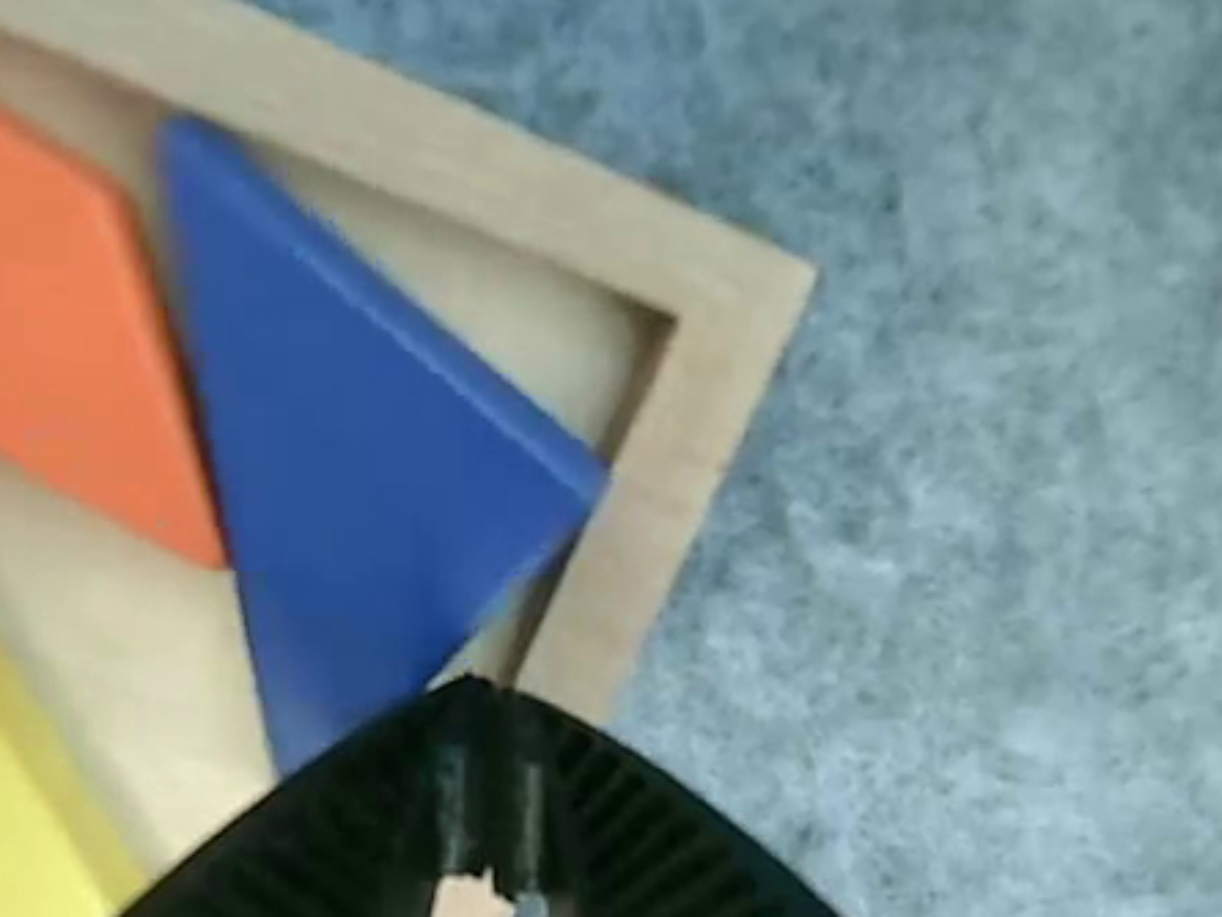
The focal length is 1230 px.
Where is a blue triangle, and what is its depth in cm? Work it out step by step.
Location: (396, 484)
Endpoints: (211, 450), (512, 387)
Apparent span = √((512 − 211)² + (450 − 387)²) = 308 px
True span ≈ 2.7 cm
Depth = focal length × true span / apparent span = 1230 × 2.7 / 308 = 10.8 cm
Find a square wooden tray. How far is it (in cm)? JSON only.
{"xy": [641, 317], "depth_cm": 11.5}
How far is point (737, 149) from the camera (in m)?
0.113
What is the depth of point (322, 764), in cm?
10.5
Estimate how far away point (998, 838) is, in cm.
13.7
